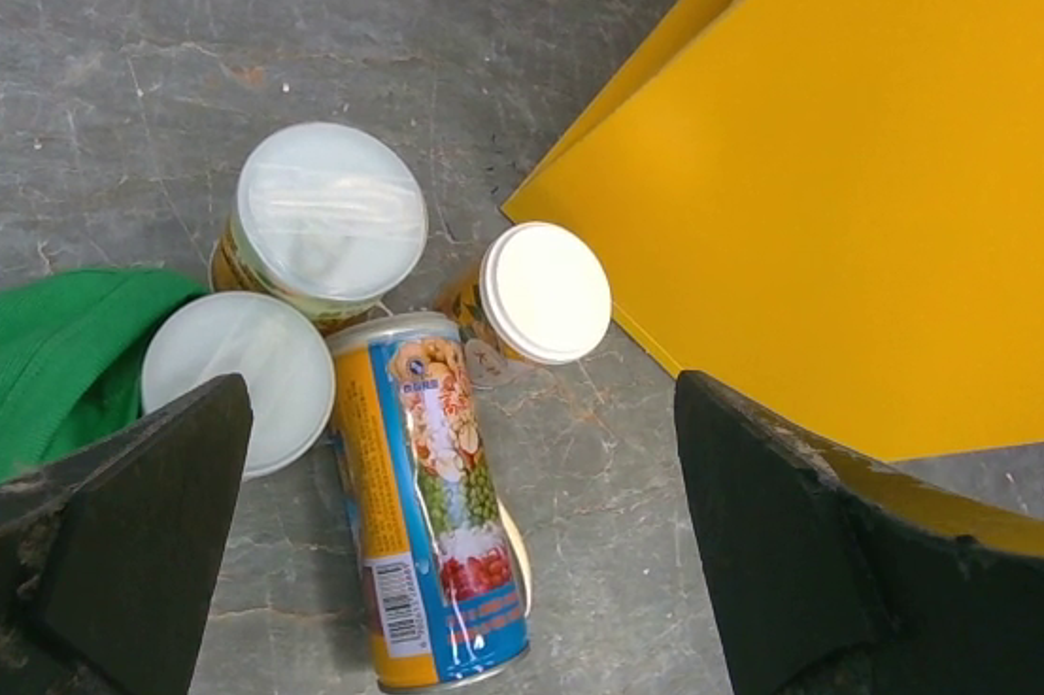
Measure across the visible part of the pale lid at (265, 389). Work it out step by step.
Actual size ~ 6.7 cm
Edge pixels: (164, 324), (321, 426)
Size in pixels = sqrt((321 - 164)**2 + (426 - 324)**2) = 187 px
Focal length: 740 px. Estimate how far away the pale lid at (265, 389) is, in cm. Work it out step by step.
Distance from the camera = focal length * actual size / size in pixels = 740 * 6.7 / 187 = 26.5 cm
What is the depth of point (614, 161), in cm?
35.2
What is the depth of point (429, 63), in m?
0.438
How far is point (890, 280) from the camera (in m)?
0.311
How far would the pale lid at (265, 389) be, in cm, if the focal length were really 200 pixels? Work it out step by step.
Distance from the camera = focal length * actual size / size in pixels = 200 * 6.7 / 187 = 7.2 cm
